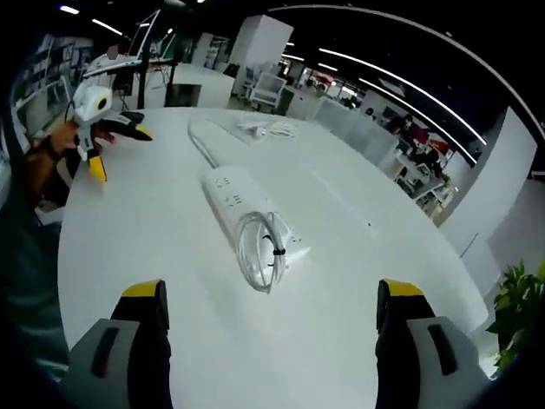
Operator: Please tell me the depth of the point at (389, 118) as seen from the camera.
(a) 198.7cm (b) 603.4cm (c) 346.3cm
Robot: (c)
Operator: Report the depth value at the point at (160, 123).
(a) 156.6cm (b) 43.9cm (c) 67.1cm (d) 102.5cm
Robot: (b)
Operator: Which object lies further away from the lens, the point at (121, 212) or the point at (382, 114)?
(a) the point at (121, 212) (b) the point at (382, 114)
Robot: (b)
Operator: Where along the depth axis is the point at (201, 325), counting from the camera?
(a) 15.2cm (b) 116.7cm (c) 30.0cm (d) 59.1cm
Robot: (a)
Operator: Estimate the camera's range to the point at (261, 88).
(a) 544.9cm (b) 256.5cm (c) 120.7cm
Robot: (b)
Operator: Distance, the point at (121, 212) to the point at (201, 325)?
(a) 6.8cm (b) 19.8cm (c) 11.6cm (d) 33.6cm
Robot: (b)
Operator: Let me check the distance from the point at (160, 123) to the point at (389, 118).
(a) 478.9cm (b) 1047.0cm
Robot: (a)
